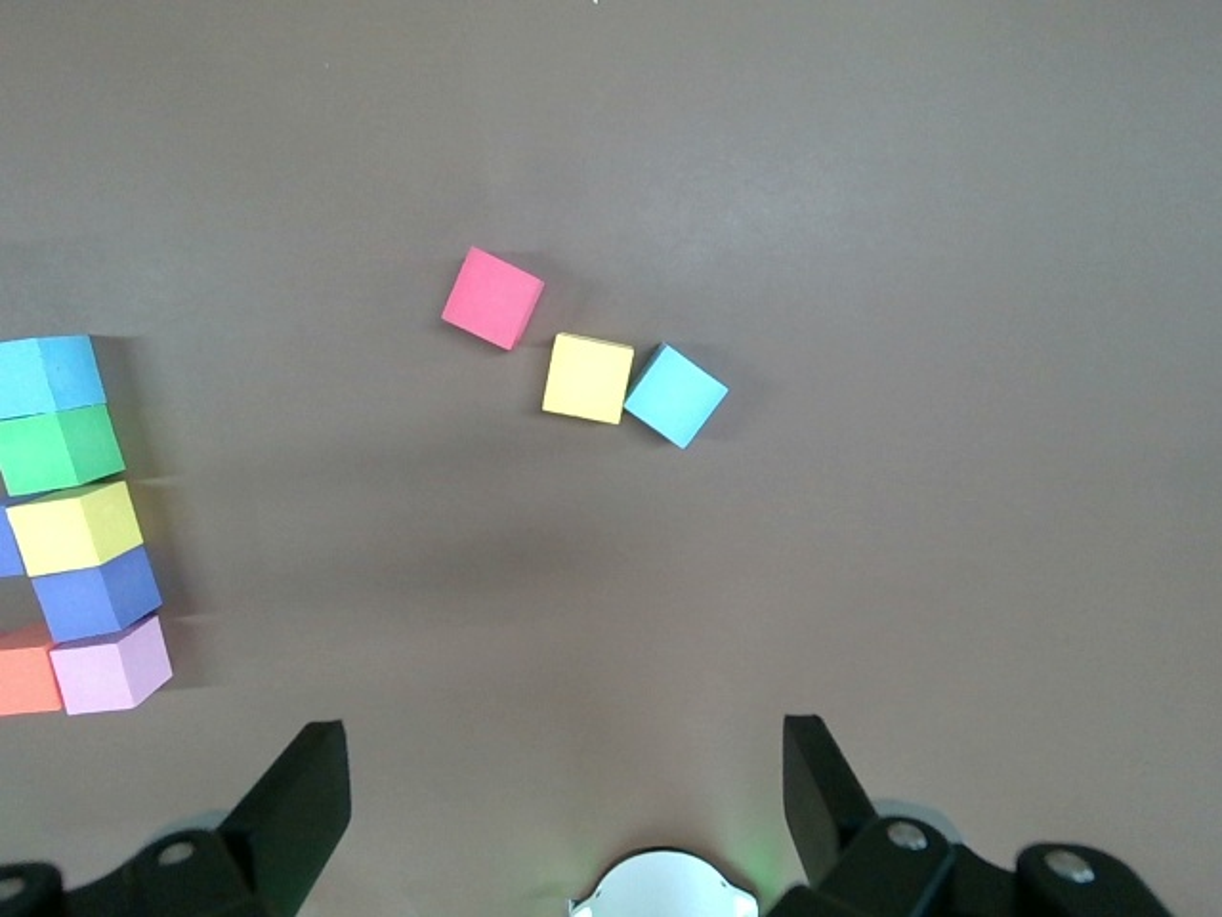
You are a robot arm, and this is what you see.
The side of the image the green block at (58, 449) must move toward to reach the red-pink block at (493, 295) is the right.
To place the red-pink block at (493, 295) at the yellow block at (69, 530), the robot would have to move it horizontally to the left in the image.
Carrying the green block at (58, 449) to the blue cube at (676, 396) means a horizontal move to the right in the frame.
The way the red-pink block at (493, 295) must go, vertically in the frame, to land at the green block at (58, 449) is down.
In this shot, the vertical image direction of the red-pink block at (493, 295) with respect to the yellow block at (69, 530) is up.
